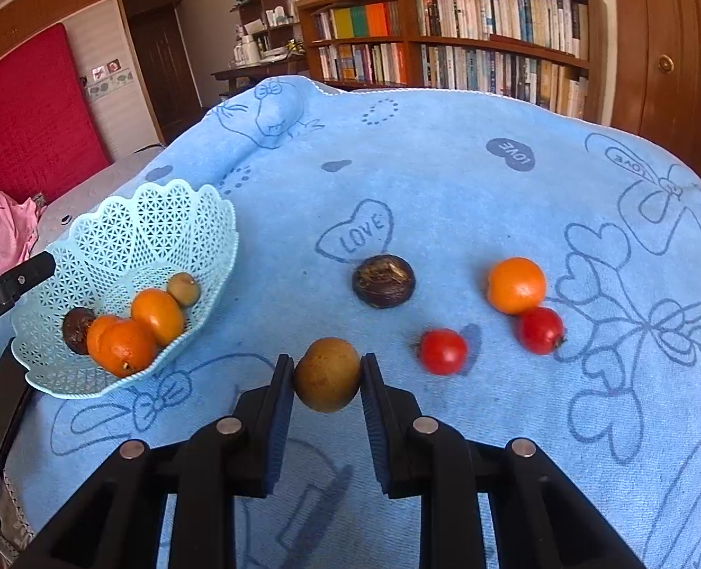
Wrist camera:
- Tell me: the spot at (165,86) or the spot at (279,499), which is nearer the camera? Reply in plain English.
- The spot at (279,499) is closer to the camera.
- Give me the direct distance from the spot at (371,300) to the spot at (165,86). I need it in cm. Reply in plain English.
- I get 567.2 centimeters.
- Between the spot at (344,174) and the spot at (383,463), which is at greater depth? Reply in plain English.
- I think the spot at (344,174).
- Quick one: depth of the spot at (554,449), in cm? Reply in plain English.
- Its depth is about 13.4 centimeters.
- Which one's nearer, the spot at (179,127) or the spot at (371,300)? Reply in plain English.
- That's the spot at (371,300).
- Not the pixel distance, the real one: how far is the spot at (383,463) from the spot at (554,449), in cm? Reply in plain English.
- Just about 12.8 centimeters.
